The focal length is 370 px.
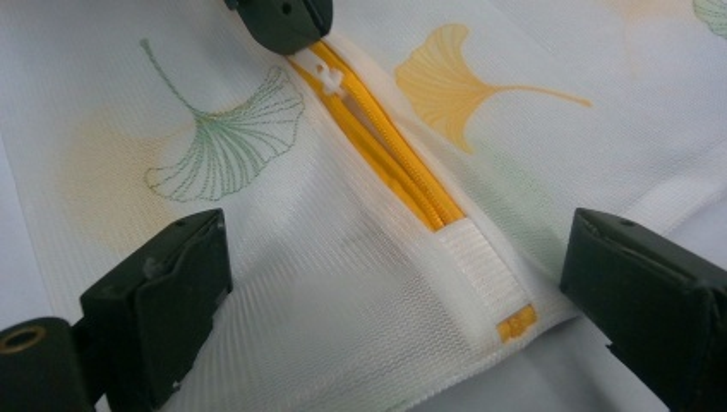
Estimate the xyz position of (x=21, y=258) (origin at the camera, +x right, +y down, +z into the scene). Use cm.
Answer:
(-9.4, 1.4, 10.1)

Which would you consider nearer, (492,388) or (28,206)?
(492,388)

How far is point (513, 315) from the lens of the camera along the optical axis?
8.0cm

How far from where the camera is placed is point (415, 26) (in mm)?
137

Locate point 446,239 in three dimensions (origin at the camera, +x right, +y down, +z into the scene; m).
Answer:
(0.020, 0.008, 0.087)

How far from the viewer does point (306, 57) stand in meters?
0.126

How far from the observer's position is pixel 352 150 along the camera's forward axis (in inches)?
4.42

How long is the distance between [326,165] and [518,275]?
0.196 ft

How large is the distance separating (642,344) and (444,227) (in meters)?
0.043

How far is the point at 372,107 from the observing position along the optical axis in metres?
0.117

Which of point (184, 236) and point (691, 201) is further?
point (691, 201)

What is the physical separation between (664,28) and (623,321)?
128 millimetres

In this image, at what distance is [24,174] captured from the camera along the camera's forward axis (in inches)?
4.41

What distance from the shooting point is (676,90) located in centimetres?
12.5

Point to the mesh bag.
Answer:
(360,284)

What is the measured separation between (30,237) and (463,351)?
4.69 inches

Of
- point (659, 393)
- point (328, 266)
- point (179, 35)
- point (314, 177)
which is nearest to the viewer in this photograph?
point (659, 393)

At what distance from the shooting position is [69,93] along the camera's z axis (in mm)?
125
